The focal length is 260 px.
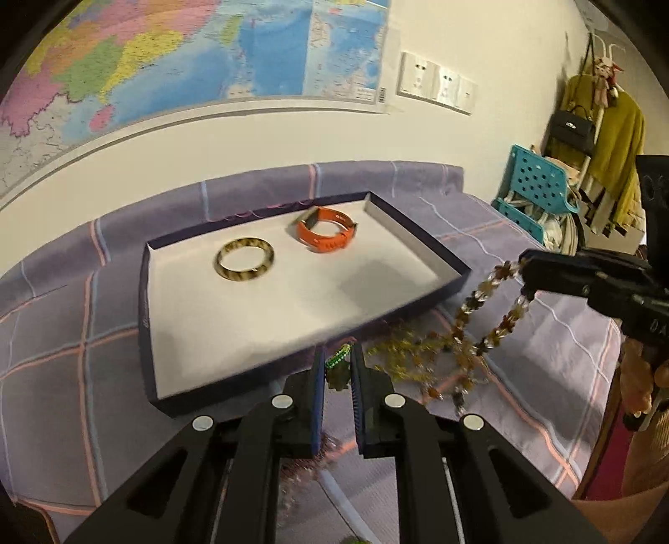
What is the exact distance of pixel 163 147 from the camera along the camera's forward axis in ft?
0.786

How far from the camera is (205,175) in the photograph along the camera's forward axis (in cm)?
30.1

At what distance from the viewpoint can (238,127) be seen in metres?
0.280

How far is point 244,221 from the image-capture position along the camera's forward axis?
0.277 meters

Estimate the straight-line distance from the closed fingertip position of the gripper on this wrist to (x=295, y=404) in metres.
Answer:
0.053

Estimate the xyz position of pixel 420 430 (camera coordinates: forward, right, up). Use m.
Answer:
(0.064, 0.025, -0.042)

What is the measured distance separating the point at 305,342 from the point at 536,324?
0.893ft

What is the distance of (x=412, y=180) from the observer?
0.476 metres

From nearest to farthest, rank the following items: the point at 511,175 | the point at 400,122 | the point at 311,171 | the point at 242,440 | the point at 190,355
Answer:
1. the point at 242,440
2. the point at 190,355
3. the point at 311,171
4. the point at 400,122
5. the point at 511,175

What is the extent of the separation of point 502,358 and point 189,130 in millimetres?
448

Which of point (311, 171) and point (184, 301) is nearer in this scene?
point (184, 301)

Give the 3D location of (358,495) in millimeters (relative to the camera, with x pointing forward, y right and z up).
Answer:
(123, 15, -130)

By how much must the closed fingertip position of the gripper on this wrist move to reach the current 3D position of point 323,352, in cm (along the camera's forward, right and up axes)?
(-1.4, -0.5, 0.5)

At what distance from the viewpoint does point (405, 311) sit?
0.207m

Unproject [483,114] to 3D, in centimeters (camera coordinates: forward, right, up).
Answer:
(46.9, 38.6, 45.3)

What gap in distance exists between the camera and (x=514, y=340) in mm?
222

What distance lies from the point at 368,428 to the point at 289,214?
276 millimetres

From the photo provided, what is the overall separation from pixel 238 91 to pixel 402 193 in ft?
1.176

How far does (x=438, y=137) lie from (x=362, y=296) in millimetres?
456

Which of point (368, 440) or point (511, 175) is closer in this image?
point (368, 440)

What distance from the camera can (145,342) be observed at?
0.148m

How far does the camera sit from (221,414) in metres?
0.150

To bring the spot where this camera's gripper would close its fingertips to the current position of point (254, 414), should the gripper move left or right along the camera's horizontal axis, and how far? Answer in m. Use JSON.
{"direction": "left", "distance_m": 0.026}

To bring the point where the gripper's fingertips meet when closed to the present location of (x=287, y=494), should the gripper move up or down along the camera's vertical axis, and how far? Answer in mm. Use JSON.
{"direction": "down", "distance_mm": 91}

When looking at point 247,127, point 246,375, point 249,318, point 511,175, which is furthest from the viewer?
point 511,175

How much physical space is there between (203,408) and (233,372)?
36 mm

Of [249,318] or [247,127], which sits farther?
[247,127]
